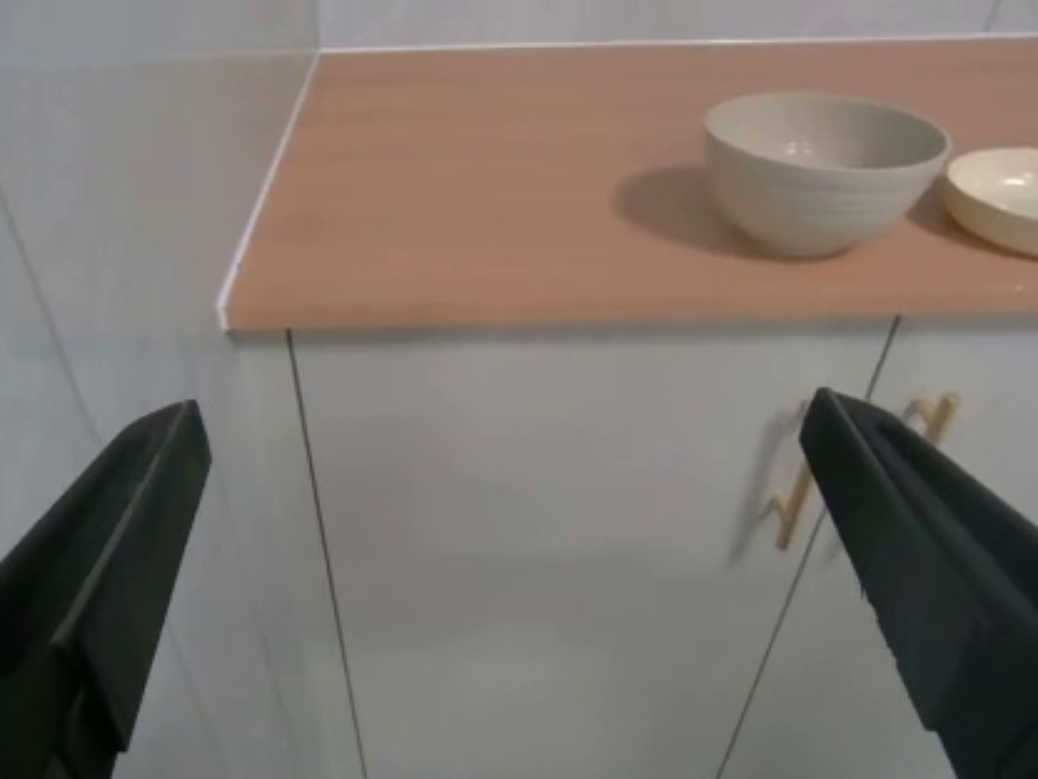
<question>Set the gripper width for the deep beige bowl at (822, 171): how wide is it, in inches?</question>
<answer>5.1</answer>
